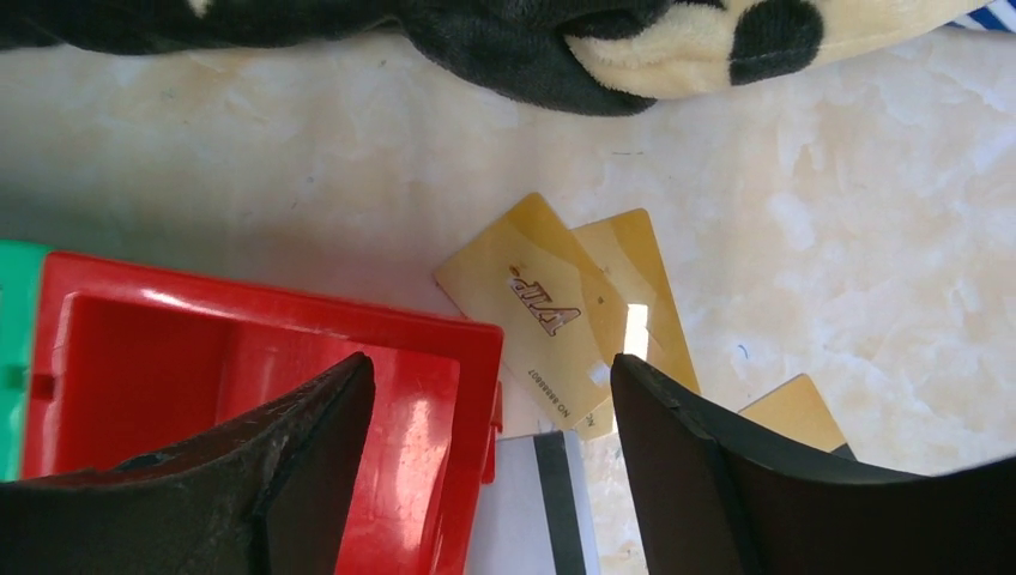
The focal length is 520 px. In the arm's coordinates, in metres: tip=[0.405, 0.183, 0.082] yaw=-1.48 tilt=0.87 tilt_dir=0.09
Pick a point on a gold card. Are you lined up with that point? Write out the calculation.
Gold card: at (524, 282)
Where the gripper would land if lowered vertically: (494, 362)
Error right in the image ≈ 0.010 m
Error up in the image ≈ 0.024 m
Image right, in the arm's axes = (cos(yaw), sin(yaw)) = (cos(-1.48), sin(-1.48)) = (0.091, -0.996)
Image up, in the arm's axes = (-sin(yaw), cos(yaw)) = (0.996, 0.091)
Move = error right × image right + error up × image up = 0.010 × (0.091, -0.996) + 0.024 × (0.996, 0.091) = (0.025, -0.008) m
Target = tip + move = (0.405, 0.183) + (0.025, -0.008) = (0.430, 0.175) m
Distance to move = √(0.025² + (-0.008)²) = 0.026 m
Lined up (within 0.02 m)? 0.026 ≥ 0.02, so no
